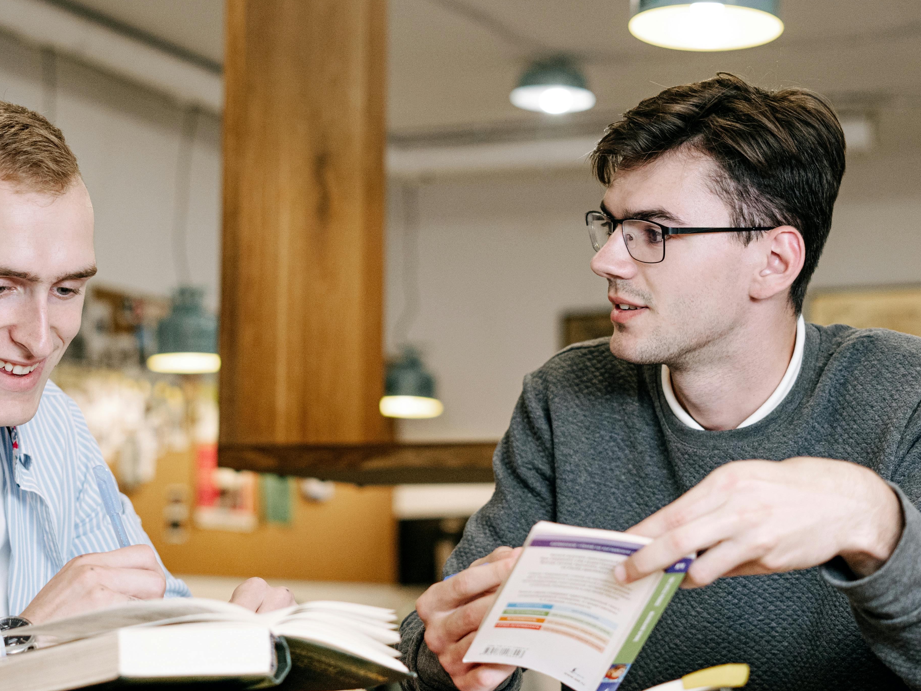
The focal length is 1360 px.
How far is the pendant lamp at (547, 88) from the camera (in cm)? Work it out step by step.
Edge pixels: (509, 96), (595, 96)
Real span ≈ 36.4 cm
Apparent span = 595 − 509 = 86 px
Distance from the camera = focal length × real span ÷ apparent span = 1360 × 36.4 ÷ 86 = 575.6 cm
